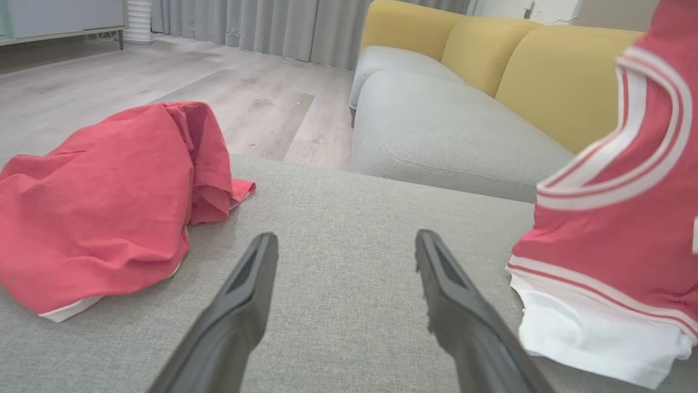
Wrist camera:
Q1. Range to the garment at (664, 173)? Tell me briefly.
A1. From the viewpoint of this photo, the garment at (664, 173) is 26.2 cm away.

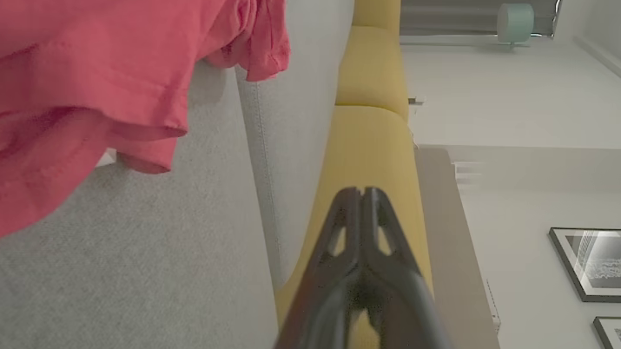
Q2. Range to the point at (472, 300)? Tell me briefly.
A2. From the viewpoint of this photo, the point at (472, 300) is 130.9 cm away.

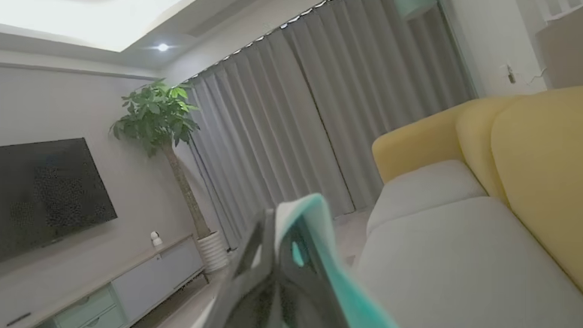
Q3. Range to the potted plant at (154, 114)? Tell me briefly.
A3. From the viewpoint of this photo, the potted plant at (154, 114) is 354.9 cm away.

